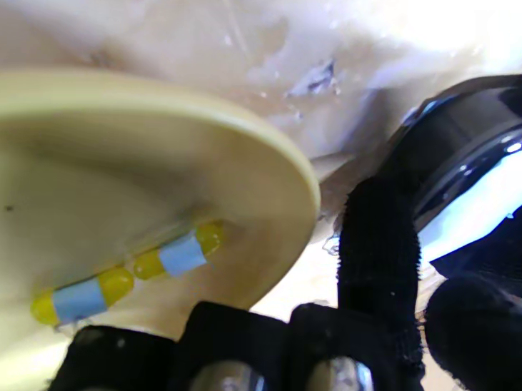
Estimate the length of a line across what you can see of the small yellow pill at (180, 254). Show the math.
True size ≈ 2.3 cm
Opposite edges: (137, 276), (223, 234)
Size in pixels = √((223 - 137)² + (276 - 234)²) = 96 px
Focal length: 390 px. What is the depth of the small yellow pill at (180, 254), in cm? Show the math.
Depth = focal length × true size / size in pixels = 390 × 2.3 / 96 = 9.3 cm
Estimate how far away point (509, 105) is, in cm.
10.2
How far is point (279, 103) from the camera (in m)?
0.08
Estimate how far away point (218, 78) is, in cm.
6.6
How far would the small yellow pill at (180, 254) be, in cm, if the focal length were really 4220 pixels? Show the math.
Depth = focal length × true size / size in pixels = 4220 × 2.3 / 96 = 101.1 cm
